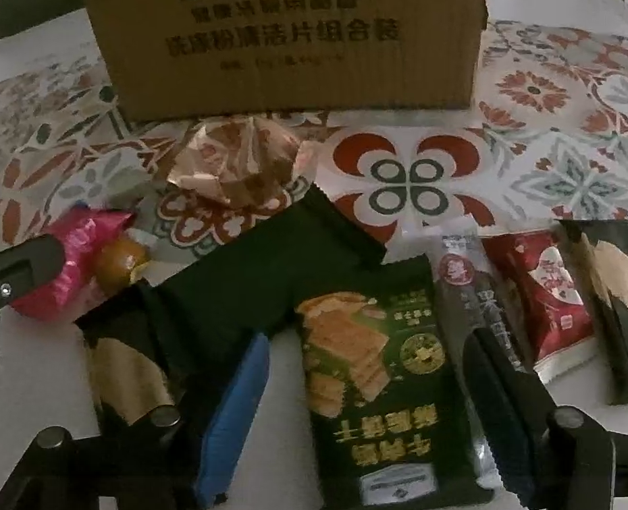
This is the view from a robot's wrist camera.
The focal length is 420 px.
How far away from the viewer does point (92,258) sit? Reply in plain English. In this image, the depth of point (92,258) is roughly 17.6 cm.
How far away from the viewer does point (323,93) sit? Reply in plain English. In this image, the depth of point (323,93) is roughly 22.9 cm.
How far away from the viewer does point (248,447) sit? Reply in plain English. In this image, the depth of point (248,447) is roughly 12.8 cm.
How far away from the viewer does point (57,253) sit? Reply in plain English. In this image, the depth of point (57,253) is roughly 14.6 cm.
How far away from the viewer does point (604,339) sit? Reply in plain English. In this image, the depth of point (604,339) is roughly 12.5 cm.
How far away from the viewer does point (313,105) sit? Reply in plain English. In this image, the depth of point (313,105) is roughly 23.6 cm.
